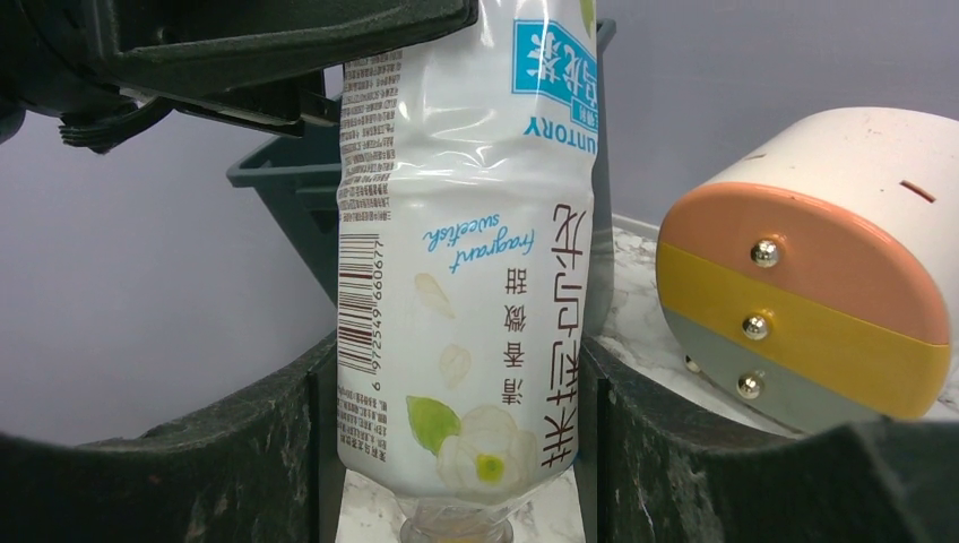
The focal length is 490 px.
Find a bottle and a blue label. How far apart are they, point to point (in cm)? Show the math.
Bottle: at (471, 121), depth ≈ 10.0 cm
Blue label: at (554, 65), depth ≈ 10.3 cm
Gap across the image ≈ 2.2 cm
Depth gap = 10.3 - 10.0 = 0.3 cm
Straight-line distance = √(gap across the image² + depth gap²) = √(2.2² + 0.3²) = 2.2 cm
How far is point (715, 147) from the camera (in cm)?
62.9
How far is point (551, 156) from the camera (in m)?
0.104
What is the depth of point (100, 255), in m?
0.538
